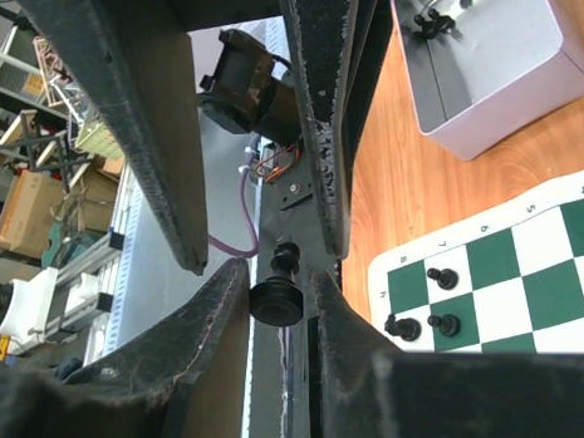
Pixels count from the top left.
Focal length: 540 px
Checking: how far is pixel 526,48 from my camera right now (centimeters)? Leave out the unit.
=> 41.0
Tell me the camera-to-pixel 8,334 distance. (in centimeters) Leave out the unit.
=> 106.3
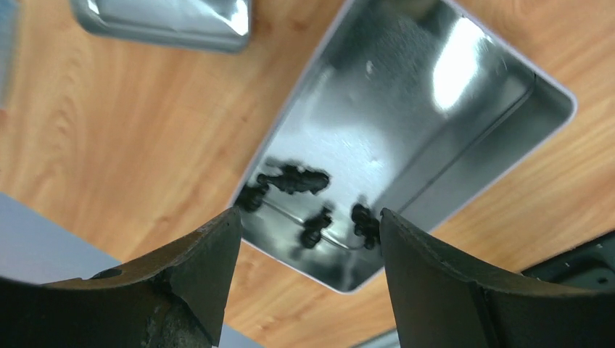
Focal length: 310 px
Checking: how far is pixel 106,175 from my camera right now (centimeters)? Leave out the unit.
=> 29.0
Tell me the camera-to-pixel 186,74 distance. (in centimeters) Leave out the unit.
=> 21.9
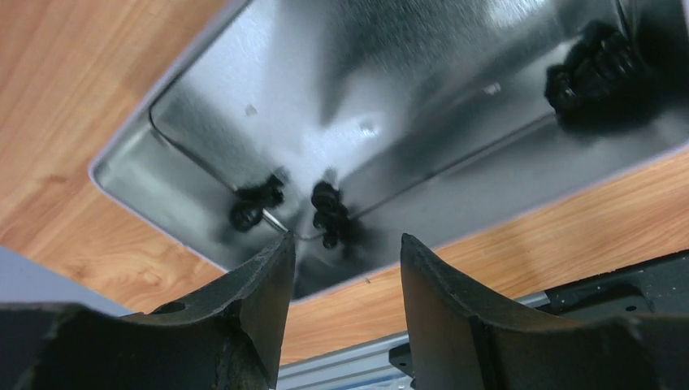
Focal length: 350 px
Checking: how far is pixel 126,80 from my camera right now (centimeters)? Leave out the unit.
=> 16.4
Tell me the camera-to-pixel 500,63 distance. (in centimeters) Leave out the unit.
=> 14.3
